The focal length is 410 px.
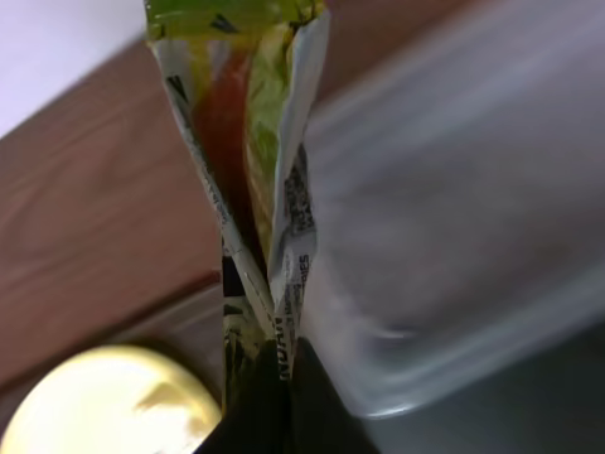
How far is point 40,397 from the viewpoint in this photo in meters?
0.288

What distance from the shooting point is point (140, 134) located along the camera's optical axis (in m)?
0.337

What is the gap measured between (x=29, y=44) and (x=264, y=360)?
354 mm

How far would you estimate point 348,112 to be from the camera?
0.295 meters

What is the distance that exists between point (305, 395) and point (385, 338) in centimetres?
20.7

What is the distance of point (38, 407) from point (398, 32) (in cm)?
38.3

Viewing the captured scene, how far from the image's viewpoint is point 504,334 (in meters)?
0.256

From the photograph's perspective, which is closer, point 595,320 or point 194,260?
point 595,320

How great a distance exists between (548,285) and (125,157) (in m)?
0.323

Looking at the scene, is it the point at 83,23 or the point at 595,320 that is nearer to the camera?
the point at 595,320

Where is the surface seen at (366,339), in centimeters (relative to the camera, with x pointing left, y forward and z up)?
(-4.0, 26.5, -7.2)

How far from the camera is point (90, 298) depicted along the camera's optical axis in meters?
0.318

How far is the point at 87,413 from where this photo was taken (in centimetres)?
28.9

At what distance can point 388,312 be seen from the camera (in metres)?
0.262

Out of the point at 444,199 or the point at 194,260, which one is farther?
the point at 194,260

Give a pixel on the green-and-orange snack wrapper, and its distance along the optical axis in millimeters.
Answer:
[245,139], 97 millimeters

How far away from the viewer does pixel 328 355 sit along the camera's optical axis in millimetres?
271

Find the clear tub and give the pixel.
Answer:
(484, 216)

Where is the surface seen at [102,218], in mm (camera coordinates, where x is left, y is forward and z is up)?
(166, 329, 7)
